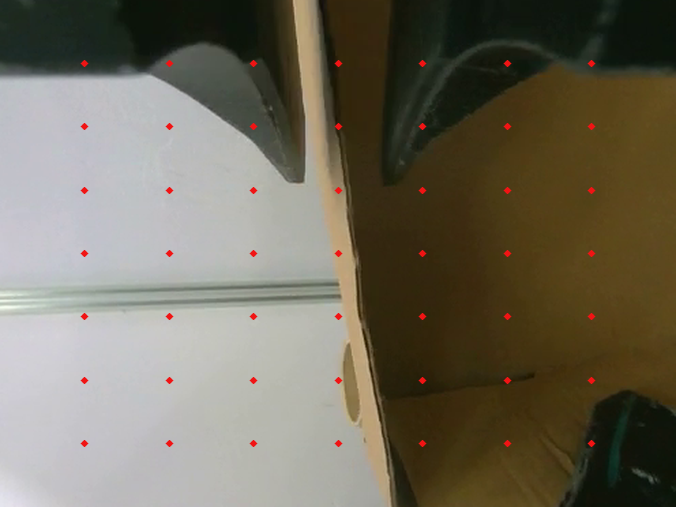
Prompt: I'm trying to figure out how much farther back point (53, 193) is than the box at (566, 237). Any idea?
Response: 51.2 centimeters.

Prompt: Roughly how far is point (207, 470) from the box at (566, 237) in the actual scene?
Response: 57.6 centimeters.

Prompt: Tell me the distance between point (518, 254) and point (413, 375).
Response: 5.7 centimeters.

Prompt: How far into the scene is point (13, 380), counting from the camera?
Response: 69.7 centimeters.

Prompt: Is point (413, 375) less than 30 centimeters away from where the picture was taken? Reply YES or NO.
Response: YES.

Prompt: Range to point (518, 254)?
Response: 18.8 centimeters.

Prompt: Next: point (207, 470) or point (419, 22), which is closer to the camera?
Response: Point (419, 22).

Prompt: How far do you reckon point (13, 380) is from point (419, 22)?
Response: 78.5 centimeters.

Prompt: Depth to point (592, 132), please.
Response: 18.7 centimeters.

